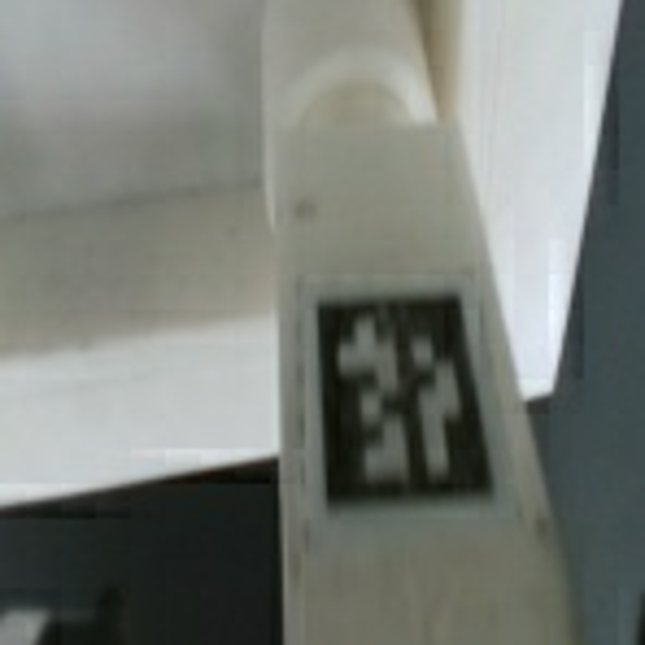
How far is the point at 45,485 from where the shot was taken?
0.532 feet

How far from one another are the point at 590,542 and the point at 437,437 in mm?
176

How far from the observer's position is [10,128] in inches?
5.97

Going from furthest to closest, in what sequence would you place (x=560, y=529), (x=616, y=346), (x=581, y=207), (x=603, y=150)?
1. (x=560, y=529)
2. (x=616, y=346)
3. (x=603, y=150)
4. (x=581, y=207)

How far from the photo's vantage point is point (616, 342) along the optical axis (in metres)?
0.199

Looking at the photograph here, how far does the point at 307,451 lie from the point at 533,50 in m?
0.065

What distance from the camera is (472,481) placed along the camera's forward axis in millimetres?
85

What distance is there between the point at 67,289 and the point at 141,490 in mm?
64

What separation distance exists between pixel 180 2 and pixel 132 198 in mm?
32

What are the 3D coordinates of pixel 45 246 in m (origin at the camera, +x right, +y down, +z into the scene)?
(-0.062, -0.010, 0.158)

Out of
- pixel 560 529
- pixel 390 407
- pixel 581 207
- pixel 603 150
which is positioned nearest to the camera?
pixel 390 407

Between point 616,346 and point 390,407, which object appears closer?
point 390,407

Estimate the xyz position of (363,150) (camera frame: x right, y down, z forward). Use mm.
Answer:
(7, -16, 111)

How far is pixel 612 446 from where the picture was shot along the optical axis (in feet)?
0.720

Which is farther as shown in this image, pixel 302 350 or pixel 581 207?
pixel 581 207

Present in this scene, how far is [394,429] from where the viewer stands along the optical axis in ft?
0.290

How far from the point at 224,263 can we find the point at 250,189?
14 millimetres

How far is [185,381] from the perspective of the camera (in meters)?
0.153

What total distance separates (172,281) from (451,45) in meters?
0.066

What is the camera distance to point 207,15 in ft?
0.473

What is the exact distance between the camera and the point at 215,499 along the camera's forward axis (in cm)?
21.3

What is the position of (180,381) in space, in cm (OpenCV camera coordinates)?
(-3.1, 0.7, 15.3)

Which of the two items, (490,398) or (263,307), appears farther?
(263,307)
